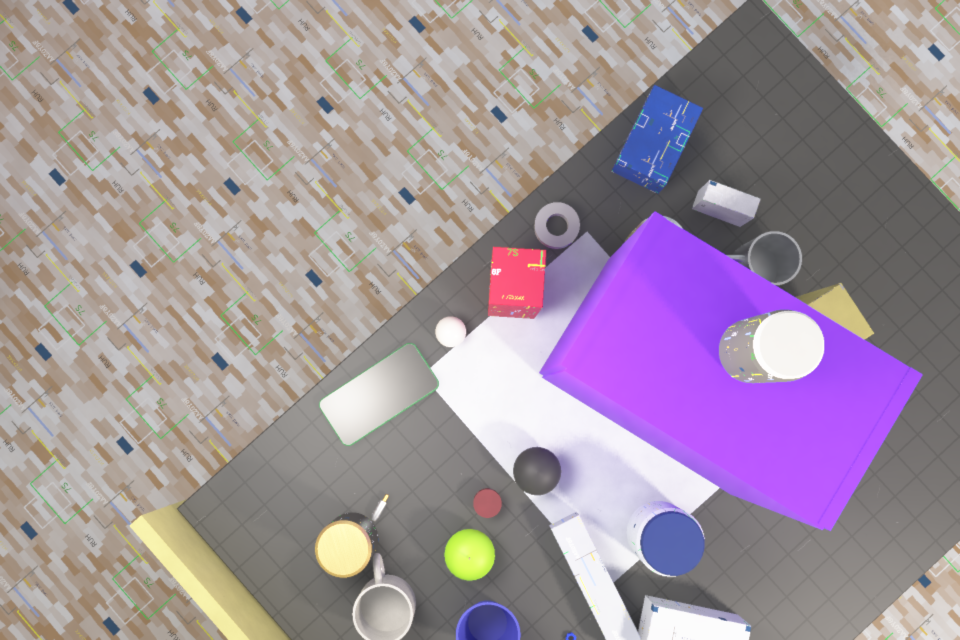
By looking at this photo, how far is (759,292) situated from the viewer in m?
1.173

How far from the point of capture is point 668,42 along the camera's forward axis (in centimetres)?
256.4

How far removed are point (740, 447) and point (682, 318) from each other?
0.146 m

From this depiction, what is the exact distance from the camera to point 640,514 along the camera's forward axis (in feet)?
4.984

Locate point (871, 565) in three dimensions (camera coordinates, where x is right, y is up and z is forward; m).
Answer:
(0.549, -0.344, 1.571)

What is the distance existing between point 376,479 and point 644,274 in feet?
1.907

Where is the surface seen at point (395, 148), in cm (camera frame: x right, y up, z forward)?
(-19.2, 39.0, 254.6)

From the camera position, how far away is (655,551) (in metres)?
1.449

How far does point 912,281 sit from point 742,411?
57.4cm

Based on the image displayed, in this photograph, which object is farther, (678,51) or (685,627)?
(678,51)

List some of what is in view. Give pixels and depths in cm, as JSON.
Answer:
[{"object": "ball", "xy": [450, 331], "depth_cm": 154.7}, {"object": "phone", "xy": [379, 394], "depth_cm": 157.6}]

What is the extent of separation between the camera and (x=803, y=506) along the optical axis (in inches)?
45.59

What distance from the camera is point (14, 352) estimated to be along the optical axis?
8.241 ft

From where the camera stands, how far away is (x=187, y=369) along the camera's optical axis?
2.511 metres

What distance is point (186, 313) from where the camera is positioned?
8.265ft

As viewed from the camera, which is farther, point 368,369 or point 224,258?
point 224,258

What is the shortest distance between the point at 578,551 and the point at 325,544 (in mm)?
343

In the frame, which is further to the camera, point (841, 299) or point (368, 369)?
point (368, 369)
